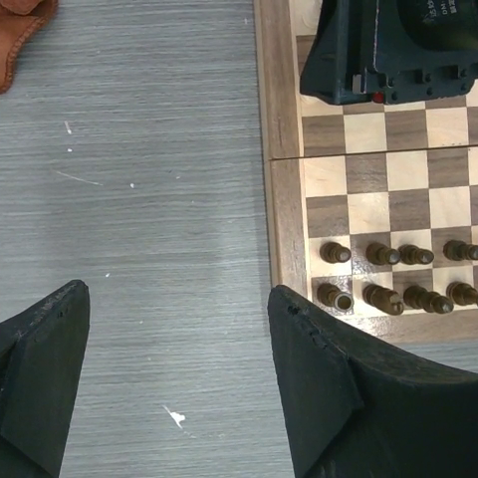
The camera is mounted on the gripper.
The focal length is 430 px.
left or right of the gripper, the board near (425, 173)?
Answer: Right
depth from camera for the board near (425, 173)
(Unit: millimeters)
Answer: Around 315mm
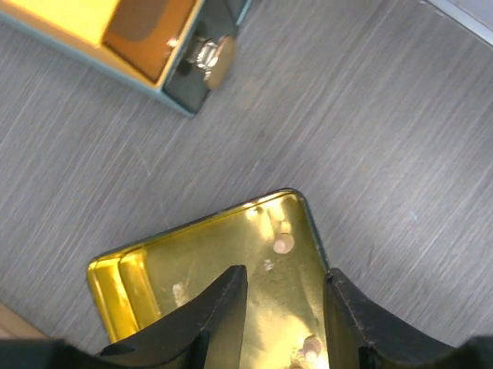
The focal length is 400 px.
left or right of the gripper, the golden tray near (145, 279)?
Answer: Left
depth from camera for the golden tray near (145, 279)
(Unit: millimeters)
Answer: Around 338mm
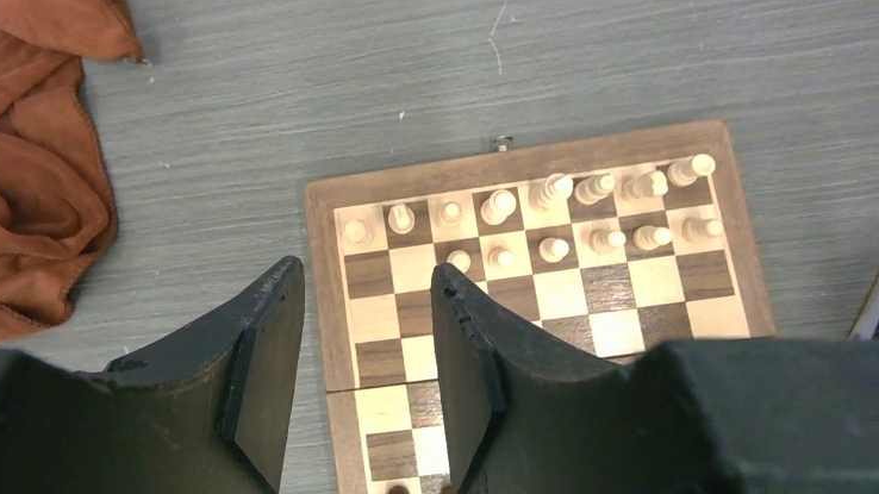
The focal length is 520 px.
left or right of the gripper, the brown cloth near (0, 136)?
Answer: Left
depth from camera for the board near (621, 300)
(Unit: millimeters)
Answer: Around 331mm
